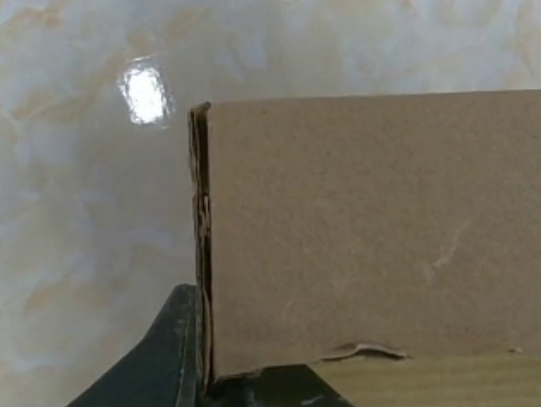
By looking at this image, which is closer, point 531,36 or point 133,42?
point 133,42

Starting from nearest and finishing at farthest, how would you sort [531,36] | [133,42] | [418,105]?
[418,105] < [133,42] < [531,36]

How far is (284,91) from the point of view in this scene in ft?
0.95

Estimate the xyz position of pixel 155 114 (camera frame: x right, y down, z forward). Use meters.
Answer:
(-0.045, -0.035, 0.261)

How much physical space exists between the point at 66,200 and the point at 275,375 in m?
0.17

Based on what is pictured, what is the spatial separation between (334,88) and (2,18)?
0.14 m

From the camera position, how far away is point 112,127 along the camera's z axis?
9.94 inches

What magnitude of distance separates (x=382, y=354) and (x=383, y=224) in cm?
2.0

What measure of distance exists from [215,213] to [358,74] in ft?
0.73

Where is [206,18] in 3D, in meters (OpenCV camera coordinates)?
(-0.026, -0.074, 0.269)

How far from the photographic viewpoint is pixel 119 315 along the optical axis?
26.0 cm

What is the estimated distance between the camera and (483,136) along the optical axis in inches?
4.30

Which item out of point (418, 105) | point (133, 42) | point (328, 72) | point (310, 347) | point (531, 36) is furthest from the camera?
point (531, 36)

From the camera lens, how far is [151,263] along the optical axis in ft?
0.87

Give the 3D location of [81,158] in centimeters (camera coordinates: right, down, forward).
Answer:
(-7.1, -1.7, 24.7)

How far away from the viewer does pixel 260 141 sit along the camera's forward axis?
10.8 centimetres

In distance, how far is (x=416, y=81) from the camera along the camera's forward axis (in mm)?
329

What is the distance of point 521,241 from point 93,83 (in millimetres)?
186

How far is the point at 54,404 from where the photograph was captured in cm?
24.9

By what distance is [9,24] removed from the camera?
0.752 ft

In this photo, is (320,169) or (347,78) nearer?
(320,169)

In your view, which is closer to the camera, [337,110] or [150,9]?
[337,110]

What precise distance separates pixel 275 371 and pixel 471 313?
0.03 meters
